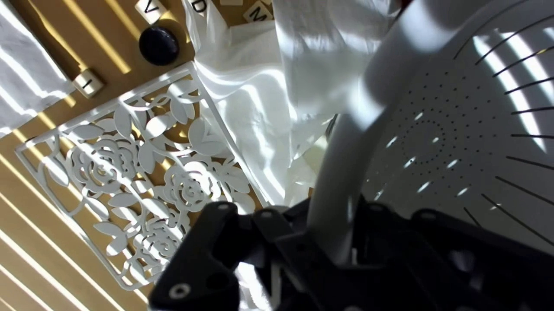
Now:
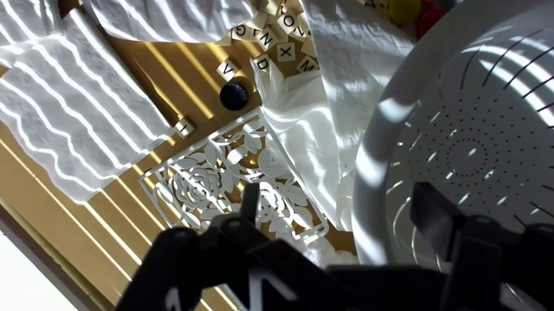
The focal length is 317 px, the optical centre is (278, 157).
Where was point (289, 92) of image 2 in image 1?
[233, 46]
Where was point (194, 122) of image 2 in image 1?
[103, 76]
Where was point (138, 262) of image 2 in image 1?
[26, 258]
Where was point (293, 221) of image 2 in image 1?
hidden
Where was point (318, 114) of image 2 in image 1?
[268, 79]
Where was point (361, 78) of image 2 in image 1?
[325, 32]
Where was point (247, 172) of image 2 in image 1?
[175, 148]
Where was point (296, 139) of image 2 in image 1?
[239, 109]
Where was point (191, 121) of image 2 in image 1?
[99, 75]
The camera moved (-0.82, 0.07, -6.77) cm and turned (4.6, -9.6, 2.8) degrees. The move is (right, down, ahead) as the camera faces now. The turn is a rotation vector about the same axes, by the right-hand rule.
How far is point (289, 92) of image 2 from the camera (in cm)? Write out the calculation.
Match in image 1: (233, 46)
Lens distortion: small
Corrected for the turn = (233, 46) rotated by (-4.6, 9.6, -2.8) degrees = (282, 76)
Disparity in y = 76 − 92 = -16 px
Pixels from centre = 76 − 157 = -81 px
Depth = (focal length × move down − pixels from centre × move ahead) / disparity = (317 × 0.07 − (-81) × (-6.77)) / (-16) = (22.19 − 548.37) / (-16) = -526.18 / (-16) = 32.9 cm
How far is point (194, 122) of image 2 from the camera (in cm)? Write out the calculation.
Match in image 1: (103, 76)
Lens distortion: small
Corrected for the turn = (103, 76) rotated by (-4.6, 9.6, -2.8) degrees = (166, 114)
Disparity in x = 166 − 194 = -28 px
Pixels from centre = 166 − 278 = -112 px
Depth = (focal length × move right − pixels from centre × move ahead) / disparity = (317 × (-0.82) − (-112) × (-6.77)) / (-28) = (-259.94 − 758.24) / (-28) = -1018.18 / (-28) = 36.4 cm
